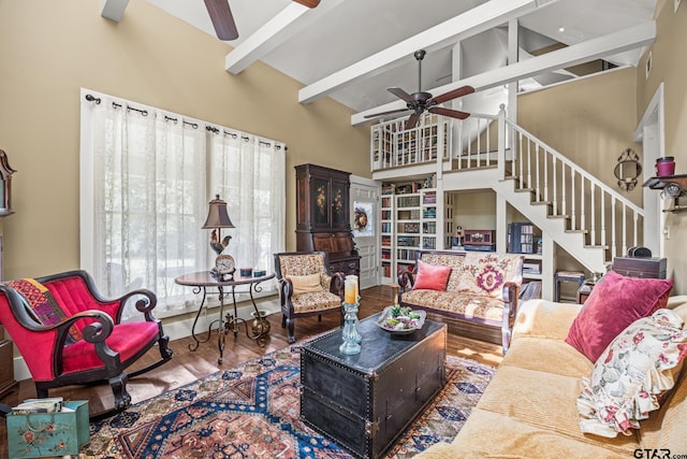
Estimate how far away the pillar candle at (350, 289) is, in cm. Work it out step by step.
Edges: (351, 275), (350, 304)
Real span ~ 17.5 cm
Span in the image = sqrt((351 - 350)**2 + (304 - 275)**2) = 29 px
Focal length ~ 300 px
Depth = focal length * real span / span in the image = 300 * 17.5 / 29 = 181.0 cm
